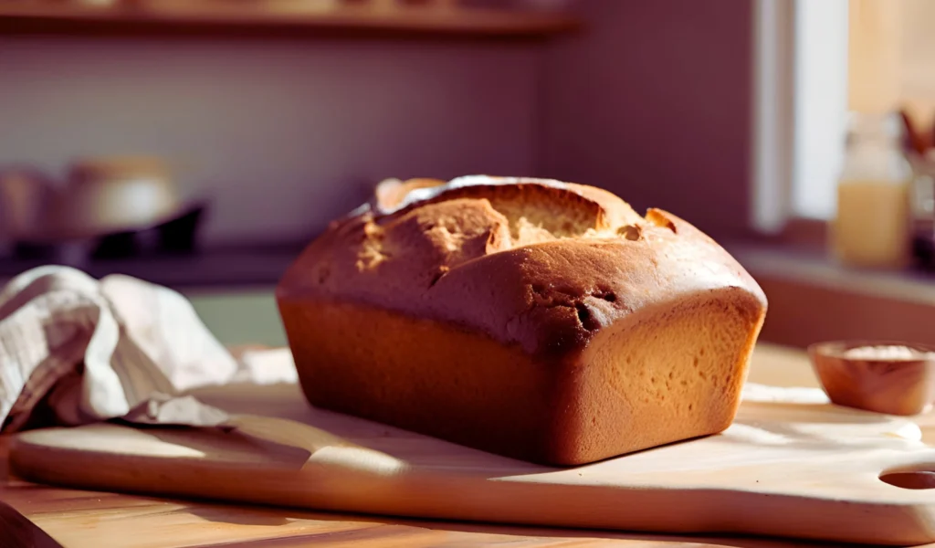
Judging from the image, the loaf of bread @ (523, 319) is about 24 cm long.
In reality, the loaf of bread @ (523, 319) is 14 cm wide.
Out of the loaf of bread @ (523, 319) and the blurred jar of liquid @ (874, 195), the one further from the camera is the blurred jar of liquid.
The longest side of the blurred jar of liquid @ (874, 195) is approximately 13 cm.
